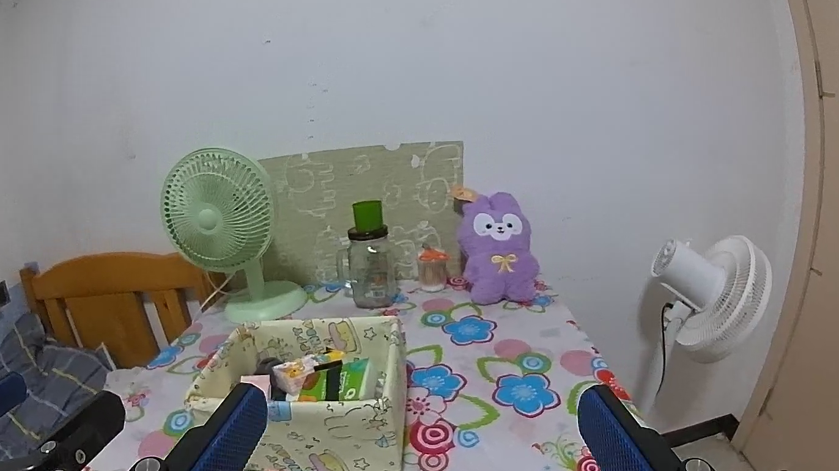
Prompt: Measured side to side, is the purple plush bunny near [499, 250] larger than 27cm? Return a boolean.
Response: false

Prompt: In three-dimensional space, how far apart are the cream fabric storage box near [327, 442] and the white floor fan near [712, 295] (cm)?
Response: 75.3cm

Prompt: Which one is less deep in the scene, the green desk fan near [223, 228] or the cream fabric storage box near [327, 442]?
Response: the cream fabric storage box

